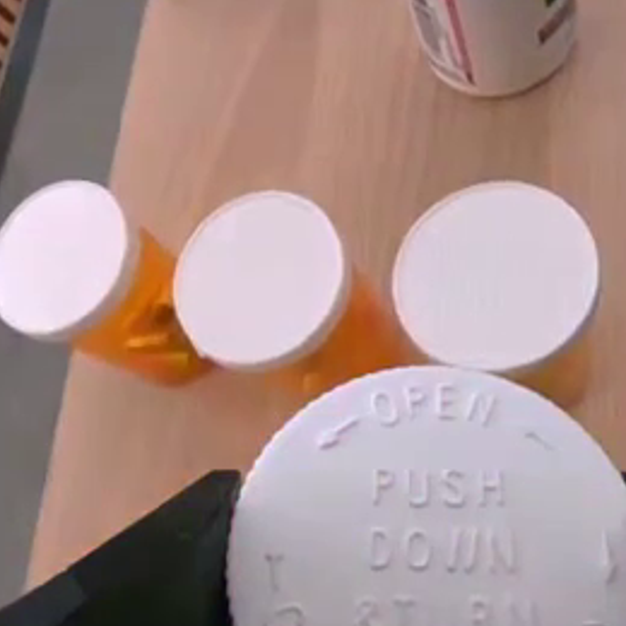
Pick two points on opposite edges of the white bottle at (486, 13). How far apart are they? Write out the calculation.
Real size ≈ 5.0 cm
Edge pixels: (412, 13), (576, 13)
Size in pixels = 576 - 412 = 164 px
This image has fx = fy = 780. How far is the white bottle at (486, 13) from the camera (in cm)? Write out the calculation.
Depth = focal length * real size / size in pixels = 780 * 5.0 / 164 = 23.8 cm
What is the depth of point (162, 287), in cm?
22.2
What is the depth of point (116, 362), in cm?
23.5
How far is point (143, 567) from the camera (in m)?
0.074
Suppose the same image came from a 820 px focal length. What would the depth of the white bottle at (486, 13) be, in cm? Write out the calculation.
Depth = focal length * real size / size in pixels = 820 * 5.0 / 164 = 25.0 cm
